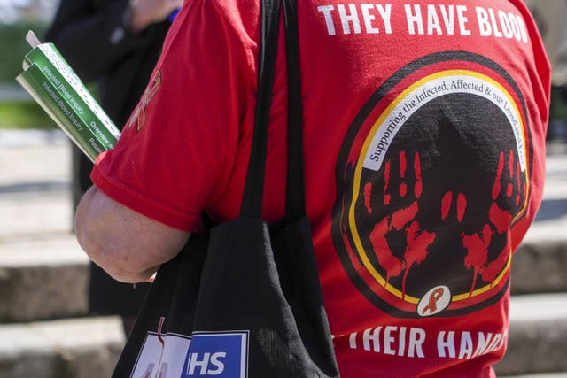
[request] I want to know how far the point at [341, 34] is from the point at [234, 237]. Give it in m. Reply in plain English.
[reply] About 0.27 meters.
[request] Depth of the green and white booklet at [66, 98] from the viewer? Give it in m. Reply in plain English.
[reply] Looks like 1.52 meters.
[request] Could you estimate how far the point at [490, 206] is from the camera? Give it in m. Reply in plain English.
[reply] 1.50 meters, roughly.
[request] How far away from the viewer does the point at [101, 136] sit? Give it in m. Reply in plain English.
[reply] 1.56 meters.
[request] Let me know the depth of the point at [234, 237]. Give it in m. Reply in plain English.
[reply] Maybe 1.41 meters.
